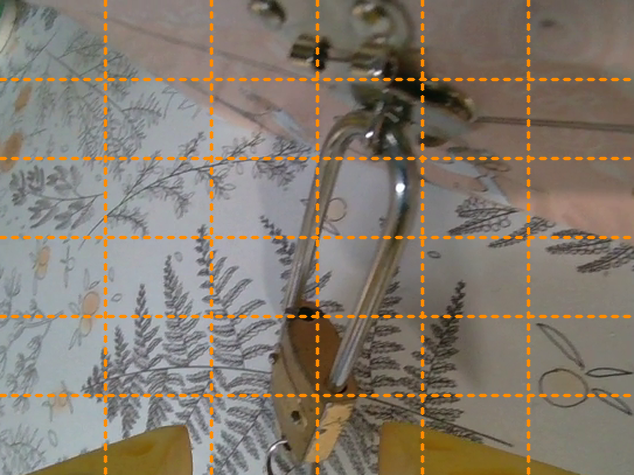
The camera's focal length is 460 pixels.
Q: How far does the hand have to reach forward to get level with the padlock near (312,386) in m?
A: 0.009 metres
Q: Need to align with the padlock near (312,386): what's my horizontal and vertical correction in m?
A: Right: 0.006 metres, up: 0.009 metres
